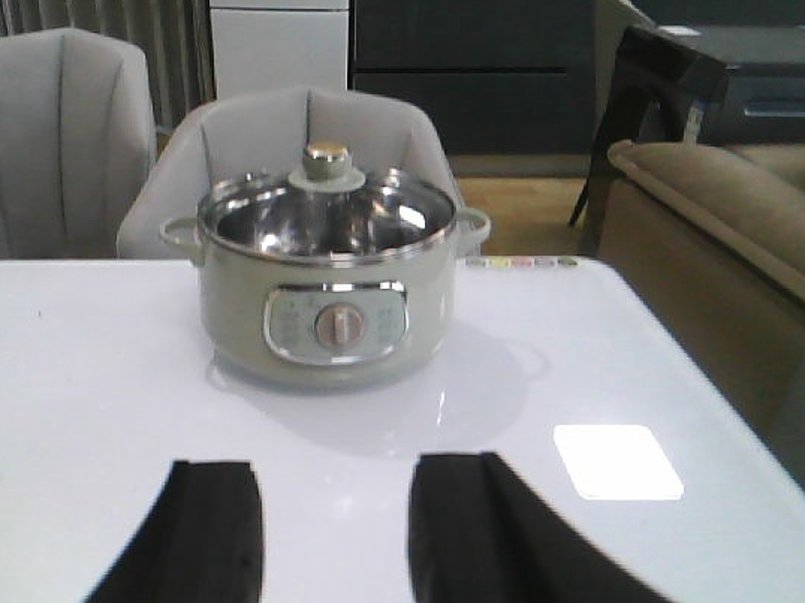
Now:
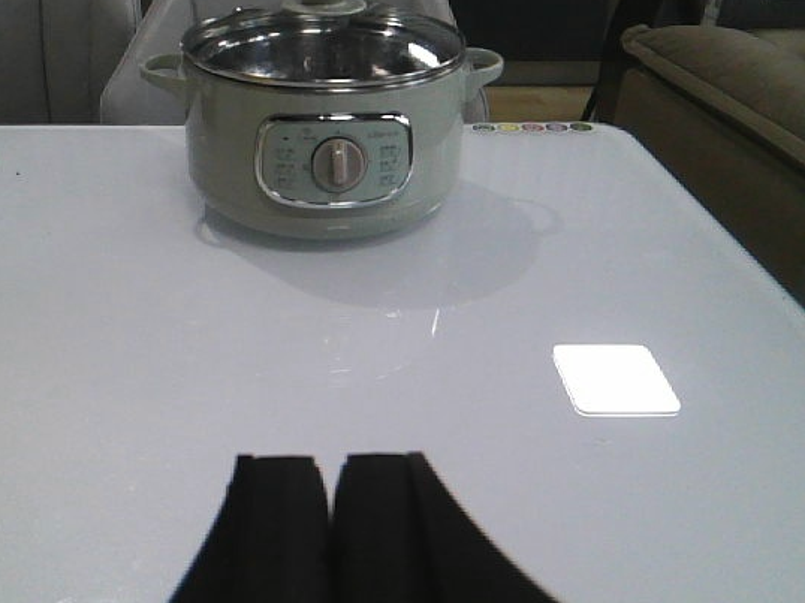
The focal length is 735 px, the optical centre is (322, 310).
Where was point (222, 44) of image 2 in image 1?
[232, 204]
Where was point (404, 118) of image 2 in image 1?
[400, 285]
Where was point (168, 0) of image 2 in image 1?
[182, 144]
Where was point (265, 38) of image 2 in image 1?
[272, 195]
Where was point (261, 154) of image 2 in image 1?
[269, 317]
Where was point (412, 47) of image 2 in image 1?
[409, 213]
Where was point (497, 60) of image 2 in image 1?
[485, 222]
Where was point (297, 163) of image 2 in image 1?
[302, 326]
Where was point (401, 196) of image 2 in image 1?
[398, 351]
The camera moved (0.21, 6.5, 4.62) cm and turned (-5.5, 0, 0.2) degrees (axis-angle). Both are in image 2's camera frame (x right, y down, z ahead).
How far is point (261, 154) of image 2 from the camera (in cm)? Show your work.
Match in image 1: (269, 317)
Lens distortion: small
Without the rotation = (269, 317) rotated by (5.5, 0, -0.2) degrees = (269, 246)
Parallax in y = 246 - 154 = 92 px
Pixels from centre = 246 - 310 = -64 px
Depth = (focal length * move down - pixels from centre * move ahead) / parallax = (735 * 6.5 - (-64) * 4.62) / 92 = (4777.5 - (-295.68)) / 92 = 5073.18 / 92 = 55.1 cm
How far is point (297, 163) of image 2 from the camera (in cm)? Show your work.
Match in image 1: (302, 326)
Lens distortion: small
Without the rotation = (302, 326) rotated by (5.5, 0, -0.2) degrees = (302, 255)
Parallax in y = 255 - 163 = 92 px
Pixels from centre = 255 - 310 = -55 px
Depth = (focal length * move down - pixels from centre * move ahead) / parallax = (735 * 6.5 - (-55) * 4.62) / 92 = (4777.5 - (-254.1)) / 92 = 5031.6 / 92 = 54.7 cm
